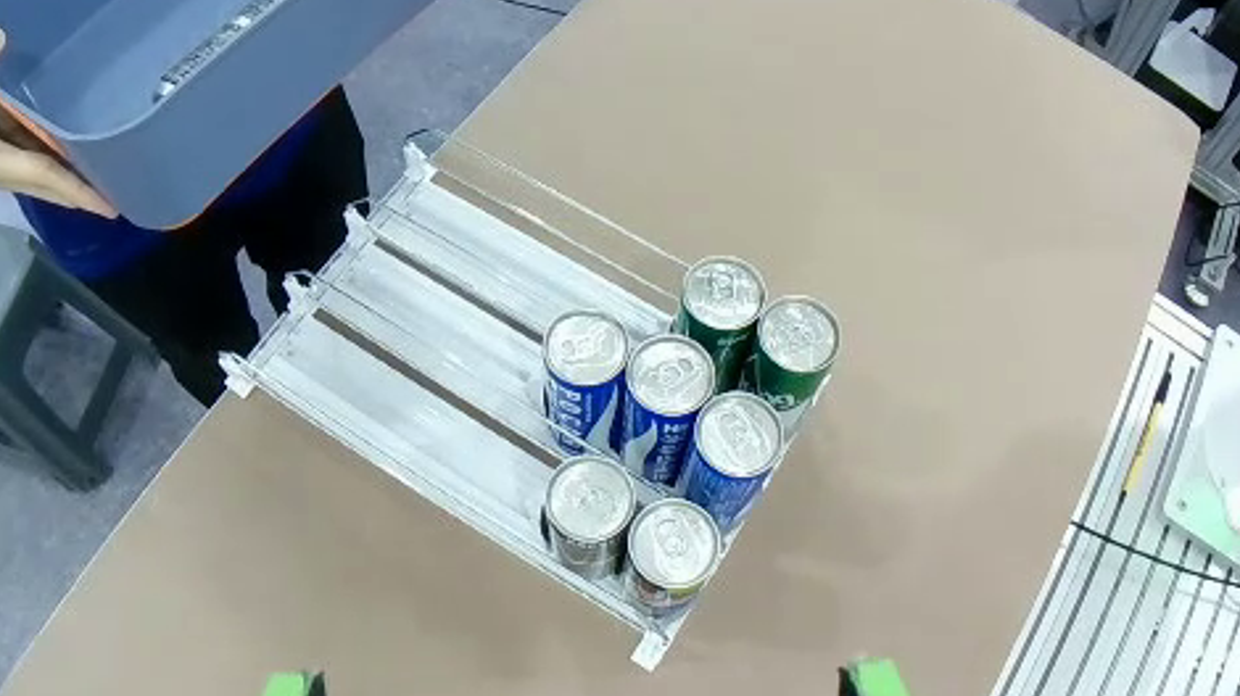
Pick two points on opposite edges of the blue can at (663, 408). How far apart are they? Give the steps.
True span: about 4.1 cm
Endpoints: (626, 399), (695, 417)
Apparent span = sqrt((695 - 626)^2 + (417 - 399)^2) = 71 px
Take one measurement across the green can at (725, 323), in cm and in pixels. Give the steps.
True span: about 4.6 cm
Endpoints: (680, 311), (754, 332)
Apparent span = sqrt((754 - 680)^2 + (332 - 311)^2) = 77 px
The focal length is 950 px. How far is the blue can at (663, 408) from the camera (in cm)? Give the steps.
Depth = focal length * true span / apparent span = 950 * 4.1 / 71 = 54.9 cm
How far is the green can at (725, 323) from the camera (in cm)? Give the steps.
Depth = focal length * true span / apparent span = 950 * 4.6 / 77 = 56.8 cm
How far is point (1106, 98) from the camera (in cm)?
83.0
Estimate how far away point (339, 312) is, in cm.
71.4
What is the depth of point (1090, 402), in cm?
70.1
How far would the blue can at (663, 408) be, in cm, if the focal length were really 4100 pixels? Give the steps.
Depth = focal length * true span / apparent span = 4100 * 4.1 / 71 = 236.8 cm
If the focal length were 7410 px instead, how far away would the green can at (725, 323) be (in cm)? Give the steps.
Depth = focal length * true span / apparent span = 7410 * 4.6 / 77 = 442.7 cm
